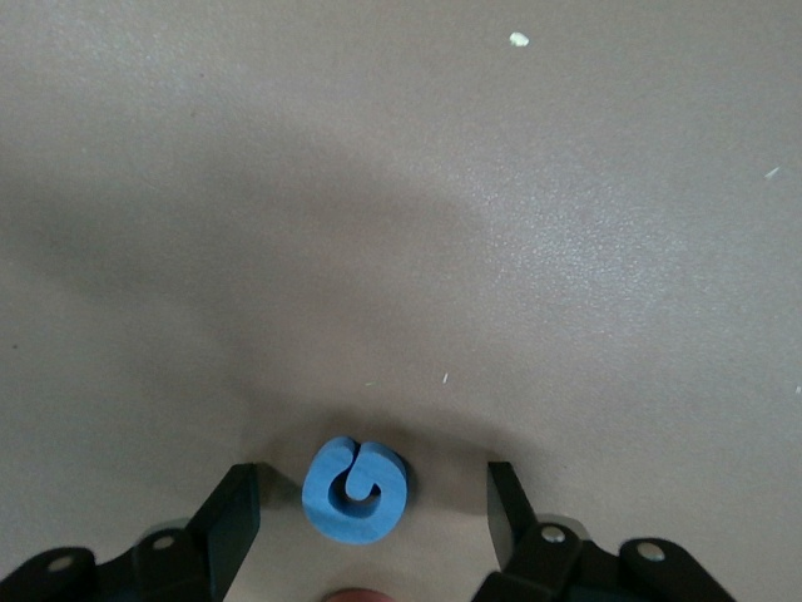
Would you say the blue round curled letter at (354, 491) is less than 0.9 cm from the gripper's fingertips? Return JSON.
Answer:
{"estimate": false}
